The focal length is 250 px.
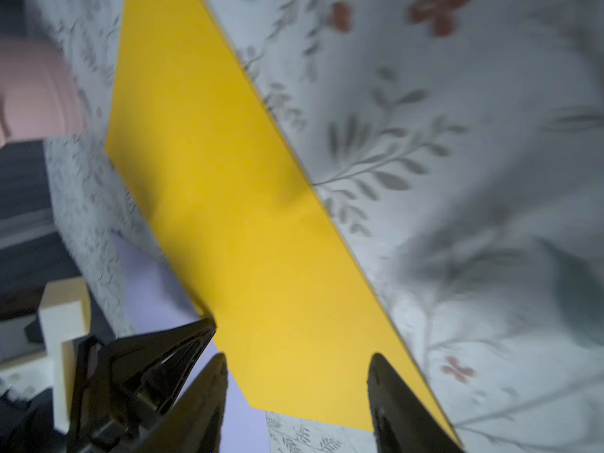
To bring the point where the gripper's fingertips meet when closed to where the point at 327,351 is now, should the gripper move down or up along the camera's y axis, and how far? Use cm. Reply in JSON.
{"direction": "down", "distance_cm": 2.3}

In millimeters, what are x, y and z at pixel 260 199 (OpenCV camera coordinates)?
(-24, -15, 146)

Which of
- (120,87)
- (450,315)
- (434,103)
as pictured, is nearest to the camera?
(434,103)

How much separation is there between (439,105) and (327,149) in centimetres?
4.4

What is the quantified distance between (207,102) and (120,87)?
0.372 feet

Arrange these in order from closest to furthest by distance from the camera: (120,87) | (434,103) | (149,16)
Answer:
(434,103) < (149,16) < (120,87)

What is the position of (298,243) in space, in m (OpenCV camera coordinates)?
(-0.002, 0.008, 0.141)

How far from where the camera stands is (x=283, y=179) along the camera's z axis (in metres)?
0.131

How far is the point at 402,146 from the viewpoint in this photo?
0.297 ft

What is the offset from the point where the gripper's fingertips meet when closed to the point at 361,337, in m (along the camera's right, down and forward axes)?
(0.031, 0.006, 0.040)

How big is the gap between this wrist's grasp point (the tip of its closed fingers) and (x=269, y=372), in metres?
0.138

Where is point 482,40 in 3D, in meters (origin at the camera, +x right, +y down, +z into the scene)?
(0.049, -0.048, 0.069)

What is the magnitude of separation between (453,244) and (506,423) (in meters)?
0.074

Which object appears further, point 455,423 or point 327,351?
point 327,351

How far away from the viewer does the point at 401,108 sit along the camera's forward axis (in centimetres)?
8.7

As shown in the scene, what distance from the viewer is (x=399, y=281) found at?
0.363ft

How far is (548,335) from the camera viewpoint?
0.275 feet

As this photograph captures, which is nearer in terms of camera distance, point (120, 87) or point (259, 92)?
point (259, 92)

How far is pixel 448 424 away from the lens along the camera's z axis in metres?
0.121

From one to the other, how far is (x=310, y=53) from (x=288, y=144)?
0.036 m

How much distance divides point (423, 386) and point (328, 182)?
101mm

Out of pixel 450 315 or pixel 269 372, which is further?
pixel 269 372

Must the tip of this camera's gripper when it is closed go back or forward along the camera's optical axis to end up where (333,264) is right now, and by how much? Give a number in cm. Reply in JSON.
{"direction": "forward", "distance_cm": 3.4}

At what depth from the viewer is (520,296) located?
0.279 ft

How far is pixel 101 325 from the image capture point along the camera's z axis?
714 millimetres

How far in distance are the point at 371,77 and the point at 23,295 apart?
0.221 metres

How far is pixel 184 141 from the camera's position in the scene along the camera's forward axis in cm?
17.3
